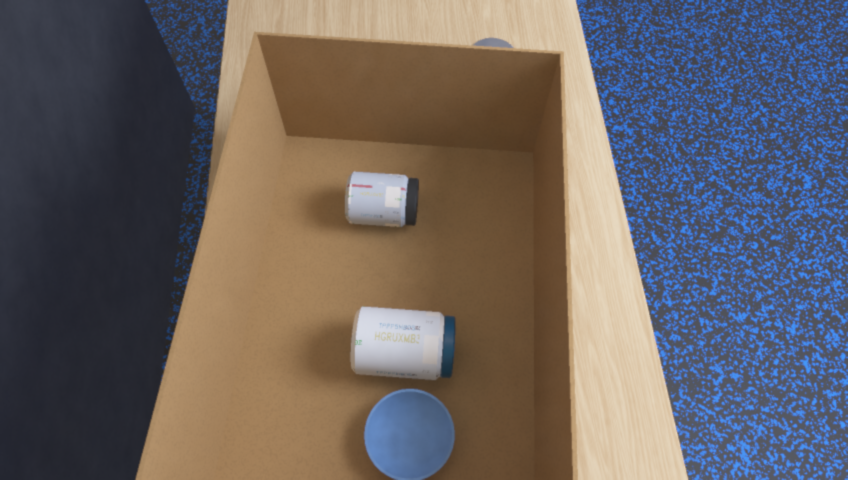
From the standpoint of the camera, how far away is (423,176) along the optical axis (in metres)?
1.00

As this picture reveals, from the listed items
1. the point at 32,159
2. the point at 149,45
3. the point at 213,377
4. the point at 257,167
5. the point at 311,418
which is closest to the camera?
the point at 213,377

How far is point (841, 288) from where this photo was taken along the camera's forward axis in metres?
1.79

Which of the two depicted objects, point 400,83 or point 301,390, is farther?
point 400,83

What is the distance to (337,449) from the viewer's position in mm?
812

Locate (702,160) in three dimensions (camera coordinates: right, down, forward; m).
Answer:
(0.846, -0.241, 1.978)

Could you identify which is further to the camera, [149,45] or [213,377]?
[149,45]

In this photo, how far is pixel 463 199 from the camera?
38.69 inches

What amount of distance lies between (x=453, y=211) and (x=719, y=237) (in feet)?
3.91

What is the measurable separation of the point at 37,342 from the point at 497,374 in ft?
2.59

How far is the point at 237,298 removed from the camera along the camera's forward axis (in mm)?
838

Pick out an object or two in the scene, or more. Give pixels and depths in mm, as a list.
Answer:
- jar [403, 343]: 791 mm

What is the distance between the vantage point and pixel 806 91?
2108 mm

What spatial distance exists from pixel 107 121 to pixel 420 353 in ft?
3.31

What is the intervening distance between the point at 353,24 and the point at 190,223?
37.44 inches

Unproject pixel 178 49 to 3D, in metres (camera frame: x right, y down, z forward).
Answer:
(-0.814, -0.632, 2.161)

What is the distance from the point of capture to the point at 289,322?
88.9 cm

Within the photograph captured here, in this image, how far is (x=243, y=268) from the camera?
85.5cm
